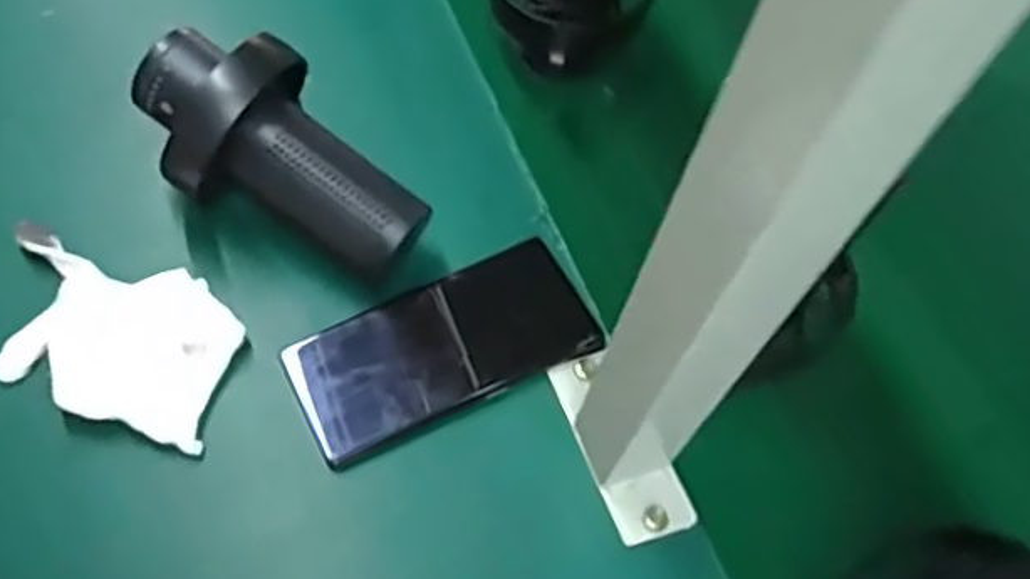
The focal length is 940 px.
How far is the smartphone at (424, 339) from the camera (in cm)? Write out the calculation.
Edge pixels: (304, 414), (576, 289)
Actual size parallel to the image plane ≈ 16.3 cm
Apparent size = √((576 - 304)² + (414 - 289)²) = 299 px
Distance = focal length · actual size / apparent size = 940 · 16.3 / 299 = 51.2 cm
